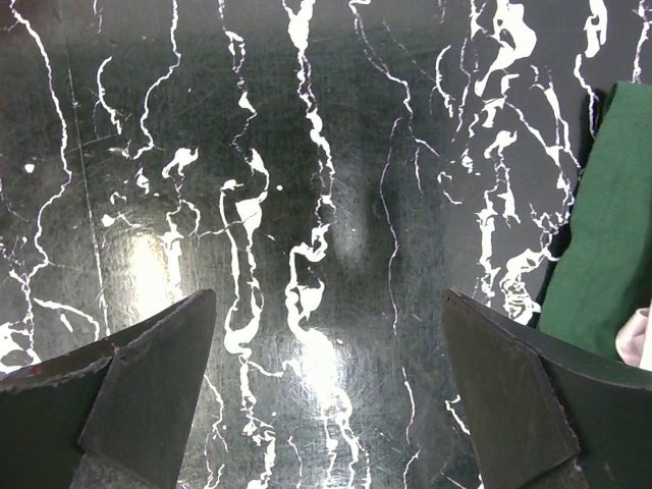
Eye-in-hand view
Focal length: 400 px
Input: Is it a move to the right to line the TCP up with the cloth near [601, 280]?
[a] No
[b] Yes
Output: b
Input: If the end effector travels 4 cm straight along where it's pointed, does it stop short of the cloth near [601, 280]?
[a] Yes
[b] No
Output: a
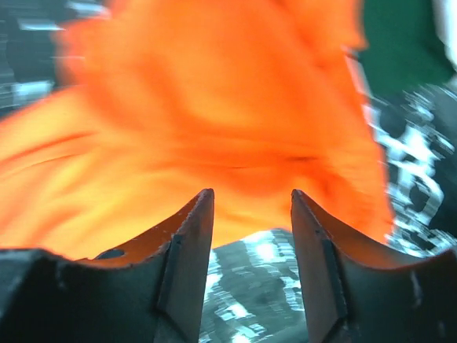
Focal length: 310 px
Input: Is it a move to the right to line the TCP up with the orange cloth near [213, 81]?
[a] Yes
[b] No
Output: b
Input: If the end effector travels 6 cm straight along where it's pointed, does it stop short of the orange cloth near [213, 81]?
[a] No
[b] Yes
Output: b
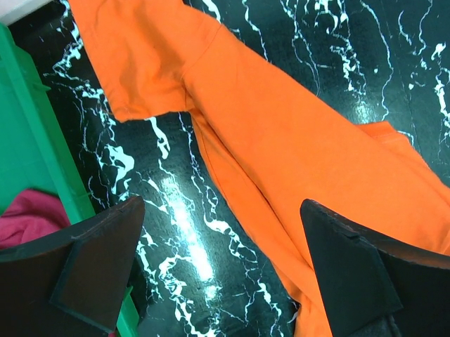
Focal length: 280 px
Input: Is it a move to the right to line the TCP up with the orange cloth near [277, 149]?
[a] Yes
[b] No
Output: a
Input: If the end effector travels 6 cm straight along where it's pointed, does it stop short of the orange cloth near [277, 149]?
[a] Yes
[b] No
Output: a
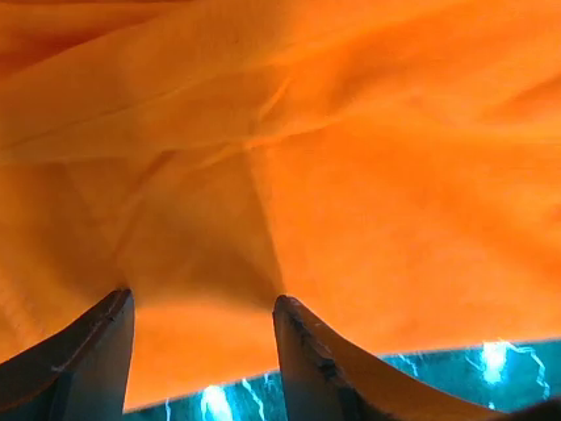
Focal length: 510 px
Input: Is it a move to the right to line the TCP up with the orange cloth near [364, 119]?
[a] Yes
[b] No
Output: a
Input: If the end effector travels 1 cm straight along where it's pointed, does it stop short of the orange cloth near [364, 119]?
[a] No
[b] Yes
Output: b
